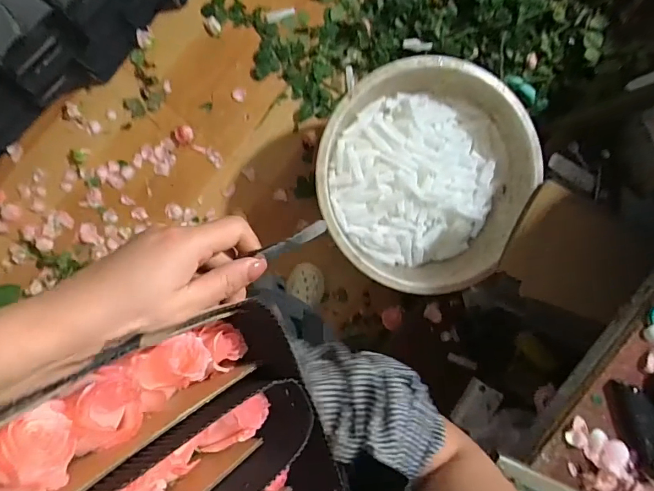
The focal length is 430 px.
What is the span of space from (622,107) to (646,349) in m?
0.738

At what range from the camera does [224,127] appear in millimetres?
1344

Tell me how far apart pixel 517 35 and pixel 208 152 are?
3.247 ft

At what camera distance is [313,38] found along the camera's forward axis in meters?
1.348

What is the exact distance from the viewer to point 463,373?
1.286 meters

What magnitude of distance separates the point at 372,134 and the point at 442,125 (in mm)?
185

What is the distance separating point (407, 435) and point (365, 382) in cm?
5.6

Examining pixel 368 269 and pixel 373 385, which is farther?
pixel 368 269

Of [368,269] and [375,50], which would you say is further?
[375,50]

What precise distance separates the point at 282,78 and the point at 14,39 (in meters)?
0.698

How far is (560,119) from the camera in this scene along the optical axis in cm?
119.4

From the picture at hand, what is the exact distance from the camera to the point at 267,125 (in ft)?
4.461

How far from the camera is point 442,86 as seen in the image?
3.623 feet

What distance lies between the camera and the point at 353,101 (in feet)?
3.240

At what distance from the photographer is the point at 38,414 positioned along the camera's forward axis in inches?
5.96

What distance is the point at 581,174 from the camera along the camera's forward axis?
1308 mm

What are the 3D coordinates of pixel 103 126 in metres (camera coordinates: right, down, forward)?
(-0.667, -0.356, 1.286)

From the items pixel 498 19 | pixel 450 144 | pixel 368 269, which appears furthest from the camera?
pixel 498 19

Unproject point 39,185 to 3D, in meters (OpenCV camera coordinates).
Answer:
(-0.854, -0.177, 1.278)

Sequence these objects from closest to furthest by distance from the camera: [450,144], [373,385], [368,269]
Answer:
[373,385], [368,269], [450,144]

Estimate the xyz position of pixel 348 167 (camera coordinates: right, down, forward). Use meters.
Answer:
(0.057, -0.204, 1.121)

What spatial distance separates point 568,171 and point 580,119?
0.298 metres
